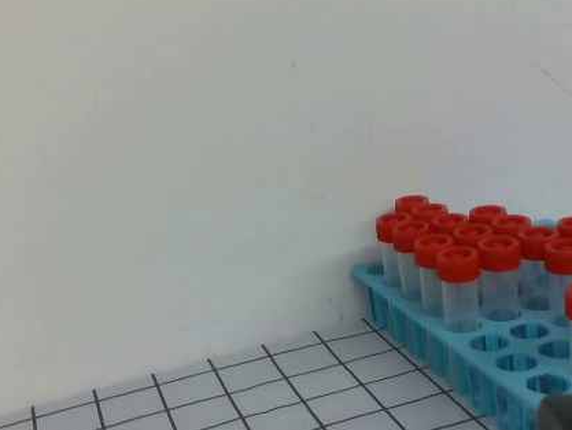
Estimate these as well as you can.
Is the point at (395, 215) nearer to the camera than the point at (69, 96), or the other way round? the point at (69, 96)
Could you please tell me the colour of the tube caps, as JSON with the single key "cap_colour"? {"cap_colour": "red"}
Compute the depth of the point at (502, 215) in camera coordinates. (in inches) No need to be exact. 26 inches
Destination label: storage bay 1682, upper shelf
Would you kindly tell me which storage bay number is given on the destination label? The label gives storage bay 1682.
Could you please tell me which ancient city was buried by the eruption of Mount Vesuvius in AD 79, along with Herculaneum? Pompeii
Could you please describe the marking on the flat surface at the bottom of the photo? It is marked with a grid of thin dark lines on a pale background.
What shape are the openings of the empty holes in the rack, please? The openings of the empty holes are round.
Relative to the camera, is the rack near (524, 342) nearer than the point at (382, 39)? yes
